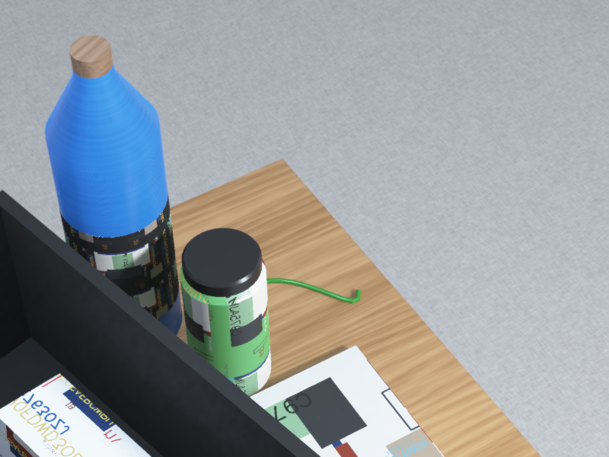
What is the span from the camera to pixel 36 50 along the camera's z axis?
9.841ft

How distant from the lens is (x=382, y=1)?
10.128 ft

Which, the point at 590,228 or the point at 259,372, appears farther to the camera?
the point at 590,228

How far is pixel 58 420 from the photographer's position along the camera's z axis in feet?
3.69

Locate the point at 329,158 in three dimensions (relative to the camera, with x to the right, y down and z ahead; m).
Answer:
(0.046, -0.131, 2.778)

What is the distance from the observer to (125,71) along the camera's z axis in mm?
2951

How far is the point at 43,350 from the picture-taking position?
129.5 centimetres

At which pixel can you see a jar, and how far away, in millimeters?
(227, 305), 1163 millimeters

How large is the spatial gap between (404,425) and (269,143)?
1618mm

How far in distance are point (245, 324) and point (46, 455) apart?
0.624 ft

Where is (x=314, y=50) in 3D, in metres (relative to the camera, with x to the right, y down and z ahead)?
(0.020, -0.354, 2.986)

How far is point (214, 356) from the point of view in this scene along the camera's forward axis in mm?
1211

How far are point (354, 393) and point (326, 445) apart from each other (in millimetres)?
58

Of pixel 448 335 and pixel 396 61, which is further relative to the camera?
pixel 396 61

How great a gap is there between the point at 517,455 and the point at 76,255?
391 mm

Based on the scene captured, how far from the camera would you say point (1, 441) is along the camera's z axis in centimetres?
113.9

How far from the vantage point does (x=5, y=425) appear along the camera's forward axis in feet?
3.67

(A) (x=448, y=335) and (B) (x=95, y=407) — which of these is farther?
(A) (x=448, y=335)
